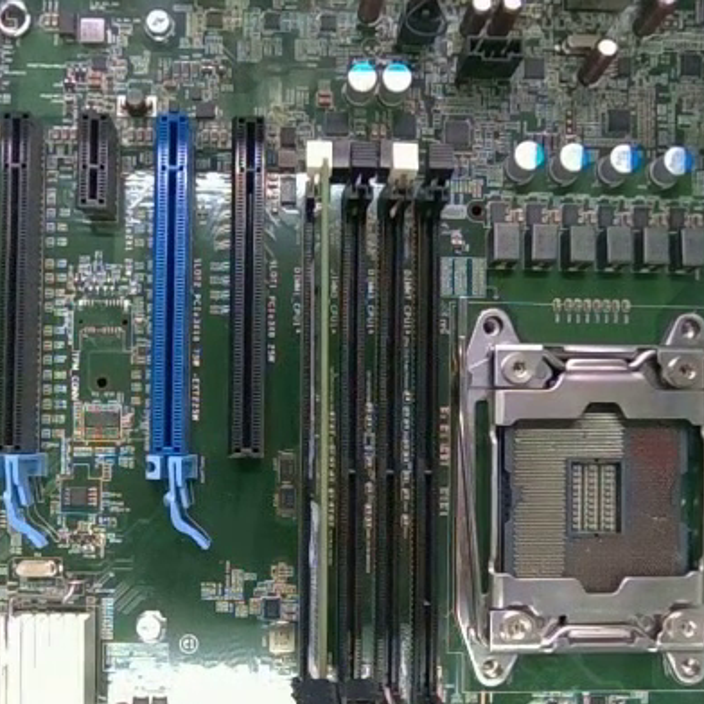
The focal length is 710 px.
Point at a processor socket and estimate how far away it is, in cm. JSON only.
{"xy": [604, 494], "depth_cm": 19.4}
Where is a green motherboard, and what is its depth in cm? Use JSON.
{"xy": [115, 595], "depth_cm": 19.1}
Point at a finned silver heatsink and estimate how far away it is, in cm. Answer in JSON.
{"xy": [4, 694], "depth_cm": 18.1}
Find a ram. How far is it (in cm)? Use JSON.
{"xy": [320, 413], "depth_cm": 18.8}
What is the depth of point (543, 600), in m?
0.190
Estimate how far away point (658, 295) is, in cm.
19.7
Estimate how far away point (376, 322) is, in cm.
19.5
